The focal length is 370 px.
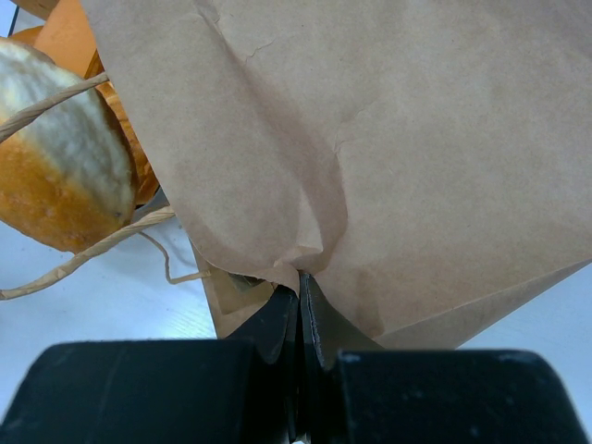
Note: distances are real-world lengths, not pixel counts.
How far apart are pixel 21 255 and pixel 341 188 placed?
0.410 meters

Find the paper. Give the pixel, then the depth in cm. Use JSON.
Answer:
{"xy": [294, 217], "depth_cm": 14.5}

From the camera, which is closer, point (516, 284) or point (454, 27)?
point (516, 284)

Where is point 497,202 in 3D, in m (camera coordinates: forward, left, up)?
(0.174, -0.093, 0.012)

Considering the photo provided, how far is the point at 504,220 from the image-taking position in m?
0.172

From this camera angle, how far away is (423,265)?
162 millimetres

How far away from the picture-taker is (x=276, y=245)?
0.139 metres

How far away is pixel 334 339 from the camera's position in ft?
0.276

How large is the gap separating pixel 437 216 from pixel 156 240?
0.293 metres

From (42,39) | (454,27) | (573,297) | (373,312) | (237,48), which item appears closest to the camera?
(373,312)

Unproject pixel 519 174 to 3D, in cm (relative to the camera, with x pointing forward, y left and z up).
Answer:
(17.8, -10.7, 2.6)

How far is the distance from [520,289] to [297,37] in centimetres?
16.4

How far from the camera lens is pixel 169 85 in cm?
15.0

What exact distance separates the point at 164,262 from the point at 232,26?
0.825 feet

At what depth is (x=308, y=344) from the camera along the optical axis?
82 millimetres

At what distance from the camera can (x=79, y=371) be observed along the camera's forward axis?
33mm

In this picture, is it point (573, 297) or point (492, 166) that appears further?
point (573, 297)

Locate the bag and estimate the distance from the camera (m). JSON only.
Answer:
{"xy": [388, 139], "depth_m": 0.180}

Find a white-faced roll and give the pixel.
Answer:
[55, 157]

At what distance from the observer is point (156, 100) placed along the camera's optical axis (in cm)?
14.7
